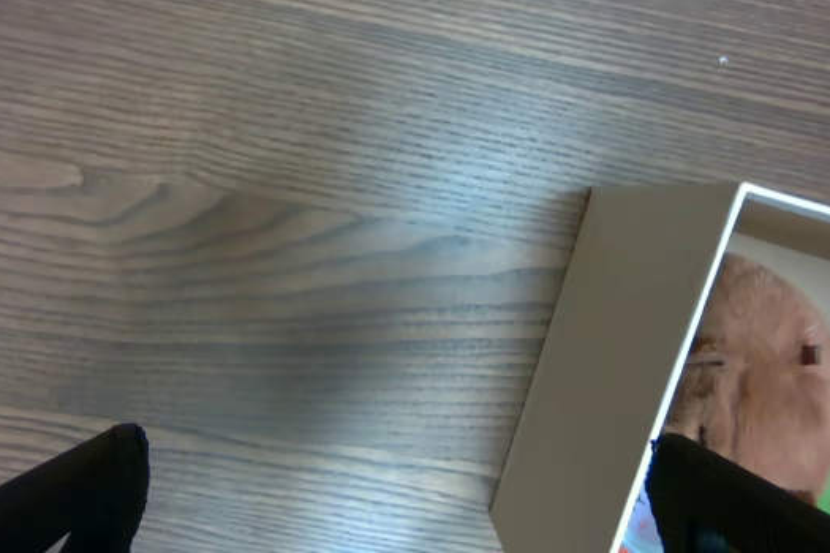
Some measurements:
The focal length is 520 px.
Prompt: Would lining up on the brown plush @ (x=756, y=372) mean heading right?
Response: Yes

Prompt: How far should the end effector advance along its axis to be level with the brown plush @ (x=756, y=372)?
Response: About 69 millimeters.

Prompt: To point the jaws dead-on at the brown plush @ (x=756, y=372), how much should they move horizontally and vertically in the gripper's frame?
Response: 120 millimeters to the right and 34 millimeters down.

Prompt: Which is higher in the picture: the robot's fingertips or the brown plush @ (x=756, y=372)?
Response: The brown plush @ (x=756, y=372).

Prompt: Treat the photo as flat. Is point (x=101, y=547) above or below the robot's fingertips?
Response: Below.

